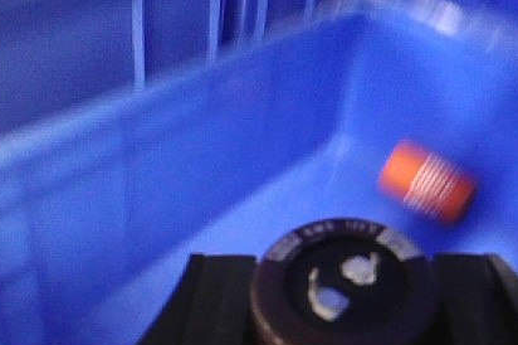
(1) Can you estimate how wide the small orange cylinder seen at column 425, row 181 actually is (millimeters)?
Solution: Looks like 53 millimeters.
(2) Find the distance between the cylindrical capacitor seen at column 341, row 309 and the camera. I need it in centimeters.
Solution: The cylindrical capacitor seen at column 341, row 309 sits about 9 centimeters away.
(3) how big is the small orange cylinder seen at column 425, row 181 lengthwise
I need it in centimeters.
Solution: About 8 centimeters.
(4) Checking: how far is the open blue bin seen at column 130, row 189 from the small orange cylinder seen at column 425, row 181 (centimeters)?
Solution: Around 25 centimeters, point to point.
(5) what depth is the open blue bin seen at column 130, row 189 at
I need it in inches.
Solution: It's 16 inches away.
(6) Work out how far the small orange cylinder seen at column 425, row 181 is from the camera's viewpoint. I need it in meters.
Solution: Looks like 0.53 meters.
